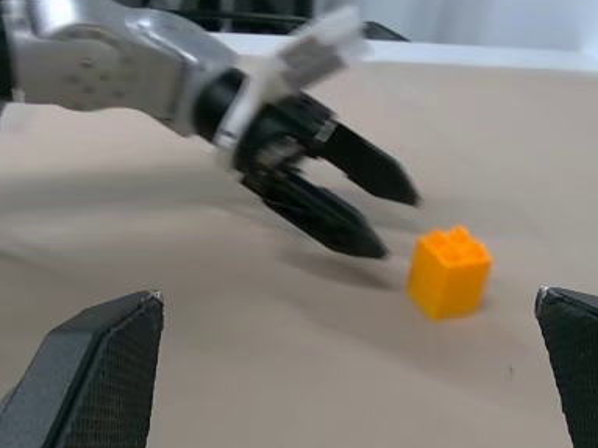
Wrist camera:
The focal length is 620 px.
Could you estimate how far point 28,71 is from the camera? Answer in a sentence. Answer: Seen from the camera, point 28,71 lies at a depth of 330 millimeters.
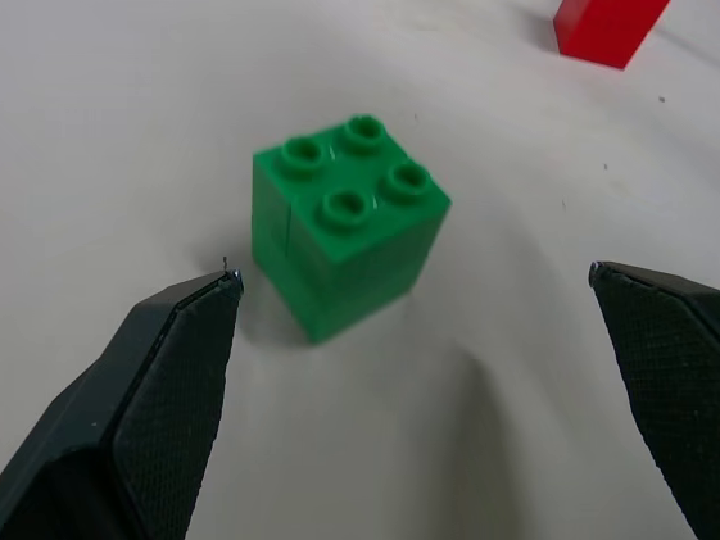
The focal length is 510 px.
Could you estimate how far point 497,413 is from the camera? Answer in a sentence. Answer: Seen from the camera, point 497,413 lies at a depth of 114 millimeters.
